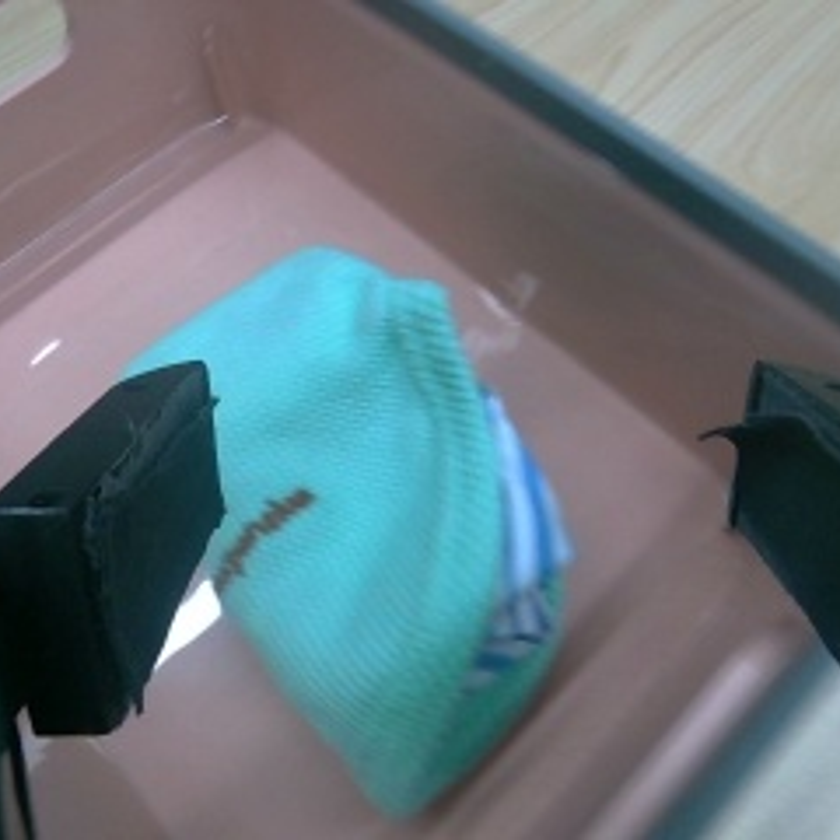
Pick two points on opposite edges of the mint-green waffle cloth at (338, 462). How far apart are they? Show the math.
True size: about 13.9 cm
Edges: (263, 275), (463, 772)
Size in pixels = sqrt((463 - 263)^2 + (772 - 275)^2) = 536 px
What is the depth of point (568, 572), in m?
0.22
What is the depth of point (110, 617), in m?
0.07
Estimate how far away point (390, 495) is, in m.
0.18
